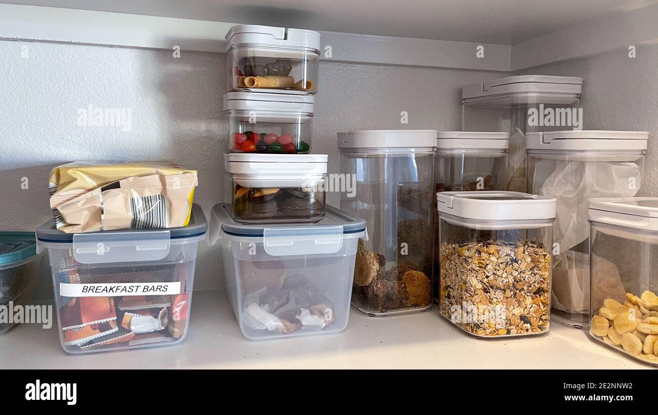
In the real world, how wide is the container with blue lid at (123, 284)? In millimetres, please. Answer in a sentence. The breadth of the container with blue lid at (123, 284) is about 144 millimetres.
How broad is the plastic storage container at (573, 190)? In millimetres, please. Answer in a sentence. The real width of the plastic storage container at (573, 190) is roughly 124 millimetres.
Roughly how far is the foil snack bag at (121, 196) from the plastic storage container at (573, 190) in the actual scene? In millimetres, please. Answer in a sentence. Taking depth into account, the foil snack bag at (121, 196) and the plastic storage container at (573, 190) are 500 millimetres apart.
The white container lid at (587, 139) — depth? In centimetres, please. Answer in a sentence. Looking through the camera, the white container lid at (587, 139) is about 88.2 centimetres away.
